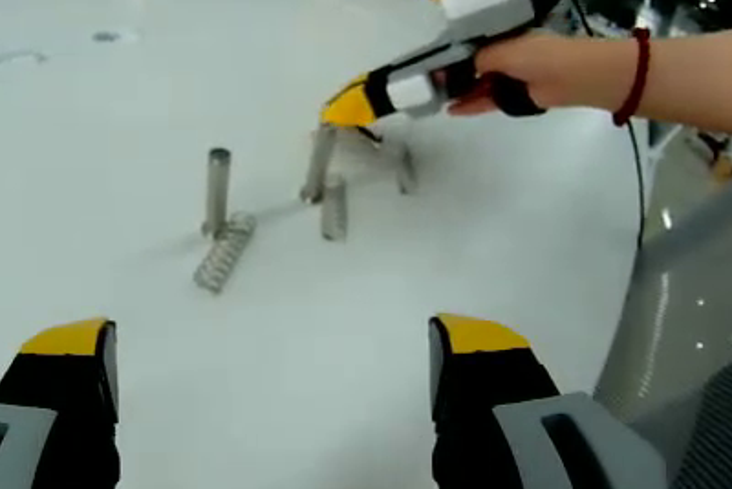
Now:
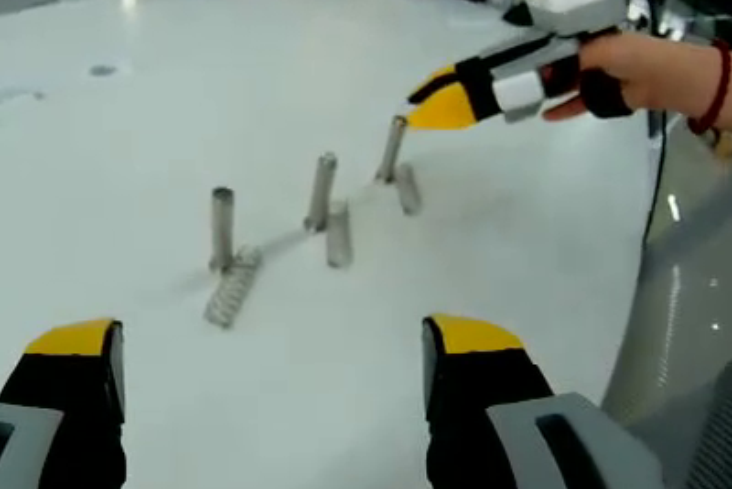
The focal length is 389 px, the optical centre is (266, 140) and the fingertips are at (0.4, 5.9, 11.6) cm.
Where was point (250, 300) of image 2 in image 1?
[242, 265]
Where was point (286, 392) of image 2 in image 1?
[275, 363]
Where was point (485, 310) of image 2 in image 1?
[479, 296]
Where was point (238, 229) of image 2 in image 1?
[233, 194]
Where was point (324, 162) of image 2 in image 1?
[323, 135]
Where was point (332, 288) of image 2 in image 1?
[325, 260]
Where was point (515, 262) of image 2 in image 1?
[508, 251]
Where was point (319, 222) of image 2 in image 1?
[315, 194]
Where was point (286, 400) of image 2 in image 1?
[275, 371]
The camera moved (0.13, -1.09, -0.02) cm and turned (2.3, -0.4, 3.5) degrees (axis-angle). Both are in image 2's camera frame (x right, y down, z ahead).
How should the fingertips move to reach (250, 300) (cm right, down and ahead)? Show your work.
In image 1: (242, 265)
Lens distortion: too large to triangulate
Depth: about 21.0 cm
Right of the camera: about -0.9 cm
Down from the camera: about 9.2 cm
Offset = (right, down, depth) - fingertips = (-0.9, 9.2, 21.0) - (0.4, 5.9, 11.6) = (-1.3, 3.3, 9.4) cm
Between the fingers? no
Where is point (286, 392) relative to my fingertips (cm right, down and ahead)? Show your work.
In image 1: (275, 363)
Lens distortion: too large to triangulate
Depth: about 16.1 cm
Right of the camera: about 1.0 cm
Down from the camera: about 12.3 cm
Offset = (right, down, depth) - fingertips = (1.0, 12.3, 16.1) - (0.4, 5.9, 11.6) = (0.6, 6.4, 4.5) cm
Between the fingers? no
